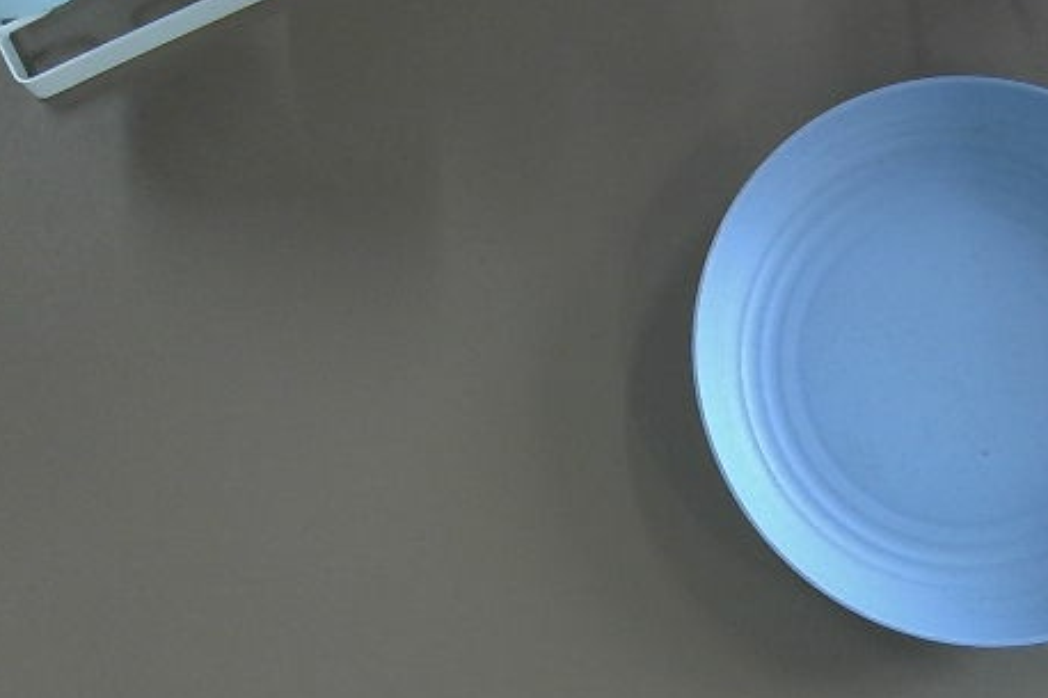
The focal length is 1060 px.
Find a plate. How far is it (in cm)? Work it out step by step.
Location: (982, 360)
Endpoints: (977, 76), (977, 646)
Size in the image = 646 - 76 = 570 px
True size ~ 22.6 cm
Depth = focal length * true size / size in the image = 1060 * 22.6 / 570 = 42.0 cm
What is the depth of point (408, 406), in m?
0.419
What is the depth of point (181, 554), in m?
0.405
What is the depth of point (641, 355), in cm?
43.0
